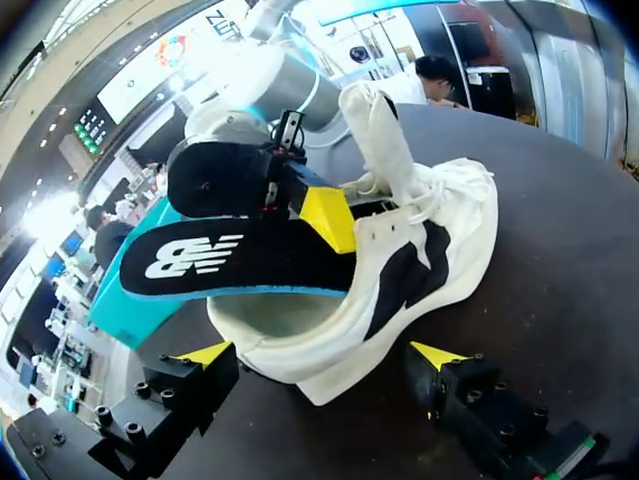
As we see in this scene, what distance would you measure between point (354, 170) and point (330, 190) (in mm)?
303

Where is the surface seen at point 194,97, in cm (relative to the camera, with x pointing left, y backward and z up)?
(314.5, -460.6, 366.2)

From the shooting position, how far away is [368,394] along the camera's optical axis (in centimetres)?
15.6

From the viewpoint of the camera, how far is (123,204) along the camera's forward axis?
4.561 meters

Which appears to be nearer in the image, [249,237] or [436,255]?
[249,237]

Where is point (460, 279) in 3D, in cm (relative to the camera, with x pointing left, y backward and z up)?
(-11.0, -15.9, -2.9)

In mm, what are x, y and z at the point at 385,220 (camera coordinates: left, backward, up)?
(-38, -131, 11)

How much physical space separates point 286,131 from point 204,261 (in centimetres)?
11.2

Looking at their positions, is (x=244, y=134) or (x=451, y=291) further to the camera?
(x=244, y=134)

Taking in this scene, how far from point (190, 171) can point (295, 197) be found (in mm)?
88

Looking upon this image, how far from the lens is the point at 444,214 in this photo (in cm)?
15.6

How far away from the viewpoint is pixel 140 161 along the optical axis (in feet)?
15.285

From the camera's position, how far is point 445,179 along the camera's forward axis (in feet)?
0.529

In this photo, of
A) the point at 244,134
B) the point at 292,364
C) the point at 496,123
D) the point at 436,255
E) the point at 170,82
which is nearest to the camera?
the point at 292,364

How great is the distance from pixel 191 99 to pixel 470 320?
21.914ft

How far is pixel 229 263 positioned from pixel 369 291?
0.073m

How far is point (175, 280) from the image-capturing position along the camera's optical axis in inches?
3.59

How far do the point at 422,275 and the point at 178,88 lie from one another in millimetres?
6805

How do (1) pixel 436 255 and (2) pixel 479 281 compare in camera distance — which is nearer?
(1) pixel 436 255

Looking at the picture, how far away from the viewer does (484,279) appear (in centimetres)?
17.3

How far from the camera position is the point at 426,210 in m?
0.148

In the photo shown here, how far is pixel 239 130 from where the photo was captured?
232mm

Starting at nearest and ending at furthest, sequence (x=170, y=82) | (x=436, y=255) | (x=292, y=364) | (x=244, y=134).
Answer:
(x=292, y=364) < (x=436, y=255) < (x=244, y=134) < (x=170, y=82)
